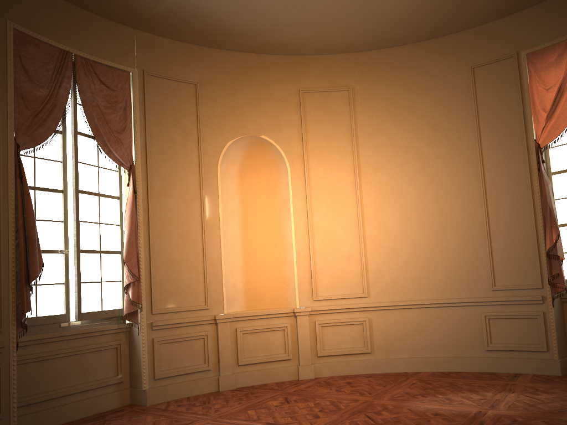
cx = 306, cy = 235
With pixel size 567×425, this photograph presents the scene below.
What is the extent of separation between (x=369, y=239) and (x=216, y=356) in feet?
7.92

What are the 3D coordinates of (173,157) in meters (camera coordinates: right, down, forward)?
(-1.58, -0.92, 5.83)

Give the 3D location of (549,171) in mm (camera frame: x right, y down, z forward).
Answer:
(2874, -757, 5811)

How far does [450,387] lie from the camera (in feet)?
17.2

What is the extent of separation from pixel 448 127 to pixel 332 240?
2069 millimetres

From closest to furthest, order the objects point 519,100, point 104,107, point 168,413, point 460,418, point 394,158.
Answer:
point 460,418
point 168,413
point 104,107
point 519,100
point 394,158

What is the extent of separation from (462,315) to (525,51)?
323 centimetres

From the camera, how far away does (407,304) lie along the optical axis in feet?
20.4

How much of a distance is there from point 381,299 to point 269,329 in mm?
1486

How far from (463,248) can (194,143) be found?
3568 mm

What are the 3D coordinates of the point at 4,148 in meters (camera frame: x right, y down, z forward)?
(-2.66, -0.77, 4.33)

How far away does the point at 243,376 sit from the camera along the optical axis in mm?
5943

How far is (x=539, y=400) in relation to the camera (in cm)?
449

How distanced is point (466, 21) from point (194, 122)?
3.56 meters

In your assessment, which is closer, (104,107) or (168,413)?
(168,413)

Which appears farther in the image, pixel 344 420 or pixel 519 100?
pixel 519 100

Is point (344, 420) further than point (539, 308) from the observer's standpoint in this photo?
No

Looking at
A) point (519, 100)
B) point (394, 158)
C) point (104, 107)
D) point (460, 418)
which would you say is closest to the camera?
point (460, 418)

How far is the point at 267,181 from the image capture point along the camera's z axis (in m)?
6.74

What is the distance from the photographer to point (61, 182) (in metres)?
5.04

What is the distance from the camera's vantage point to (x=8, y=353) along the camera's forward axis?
419 centimetres

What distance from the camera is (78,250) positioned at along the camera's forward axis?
4.98 meters

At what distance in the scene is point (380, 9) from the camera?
18.5ft
